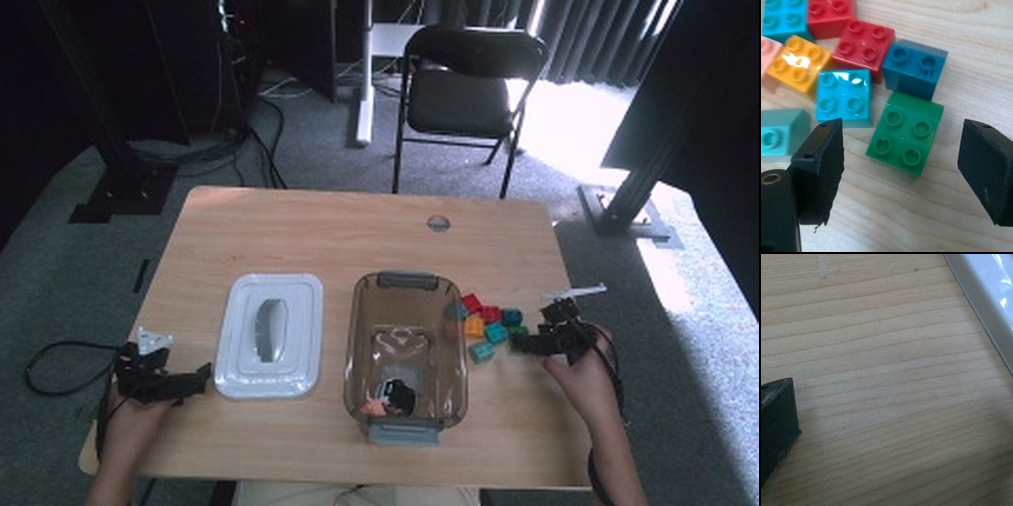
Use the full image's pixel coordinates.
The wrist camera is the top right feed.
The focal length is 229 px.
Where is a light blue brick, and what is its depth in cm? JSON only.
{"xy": [844, 97], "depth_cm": 13.5}
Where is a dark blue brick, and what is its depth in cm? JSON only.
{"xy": [916, 62], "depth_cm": 12.8}
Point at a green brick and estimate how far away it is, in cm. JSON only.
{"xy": [906, 132], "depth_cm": 12.6}
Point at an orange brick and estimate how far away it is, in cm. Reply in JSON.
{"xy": [799, 63], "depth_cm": 14.4}
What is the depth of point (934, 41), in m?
0.160
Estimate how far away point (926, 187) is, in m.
0.135
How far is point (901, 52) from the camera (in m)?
0.130
